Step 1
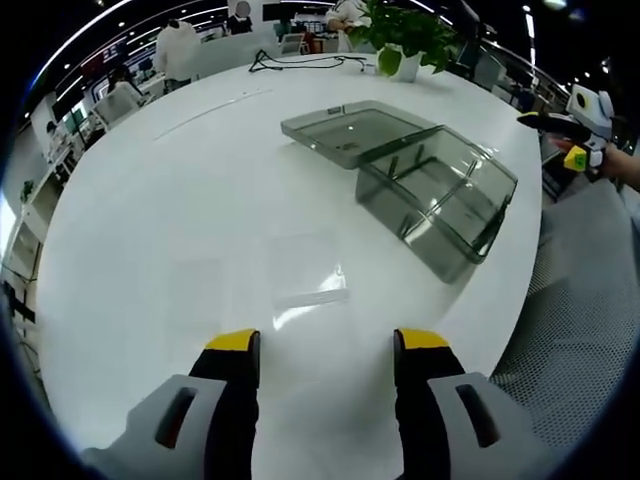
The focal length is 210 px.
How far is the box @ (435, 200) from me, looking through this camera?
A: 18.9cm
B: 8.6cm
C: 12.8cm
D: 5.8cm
A: 18.9cm

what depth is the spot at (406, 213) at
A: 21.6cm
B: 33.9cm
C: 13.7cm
C: 13.7cm

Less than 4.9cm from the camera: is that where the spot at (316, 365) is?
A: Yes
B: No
B: No

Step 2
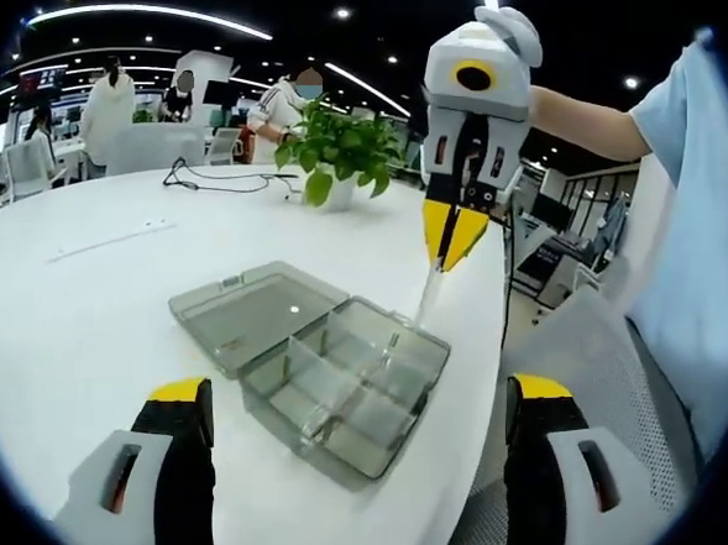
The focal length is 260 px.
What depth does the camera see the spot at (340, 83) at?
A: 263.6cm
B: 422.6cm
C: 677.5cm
B: 422.6cm

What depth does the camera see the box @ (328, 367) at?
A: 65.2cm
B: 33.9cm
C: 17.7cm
C: 17.7cm

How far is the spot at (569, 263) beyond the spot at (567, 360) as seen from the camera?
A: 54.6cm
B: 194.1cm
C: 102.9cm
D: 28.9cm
B: 194.1cm

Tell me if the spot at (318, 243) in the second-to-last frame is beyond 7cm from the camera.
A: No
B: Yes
B: Yes

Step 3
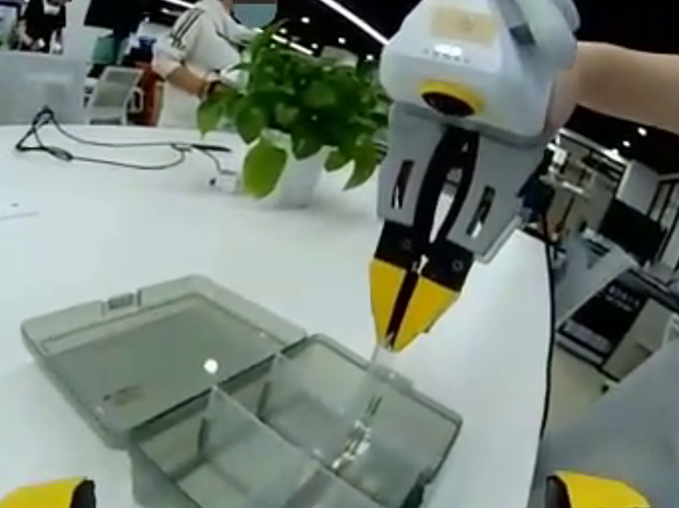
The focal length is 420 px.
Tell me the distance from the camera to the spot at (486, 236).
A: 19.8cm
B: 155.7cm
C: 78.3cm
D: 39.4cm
A: 19.8cm

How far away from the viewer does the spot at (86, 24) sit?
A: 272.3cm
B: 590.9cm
A: 272.3cm

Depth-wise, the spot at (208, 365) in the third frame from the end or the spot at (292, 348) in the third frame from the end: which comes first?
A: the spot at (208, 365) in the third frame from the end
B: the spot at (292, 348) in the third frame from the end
A: the spot at (208, 365) in the third frame from the end

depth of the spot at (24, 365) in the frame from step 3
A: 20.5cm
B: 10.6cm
A: 20.5cm

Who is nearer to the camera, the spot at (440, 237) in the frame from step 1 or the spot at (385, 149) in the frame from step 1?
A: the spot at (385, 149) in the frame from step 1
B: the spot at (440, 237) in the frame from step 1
B: the spot at (440, 237) in the frame from step 1

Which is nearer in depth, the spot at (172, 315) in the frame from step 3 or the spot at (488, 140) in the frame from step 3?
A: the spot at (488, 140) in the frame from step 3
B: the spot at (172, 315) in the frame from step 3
A: the spot at (488, 140) in the frame from step 3

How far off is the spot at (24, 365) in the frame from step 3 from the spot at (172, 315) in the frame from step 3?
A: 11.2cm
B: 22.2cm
A: 11.2cm

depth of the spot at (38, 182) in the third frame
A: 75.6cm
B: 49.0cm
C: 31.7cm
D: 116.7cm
B: 49.0cm

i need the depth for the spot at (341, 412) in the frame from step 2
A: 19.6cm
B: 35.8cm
A: 19.6cm

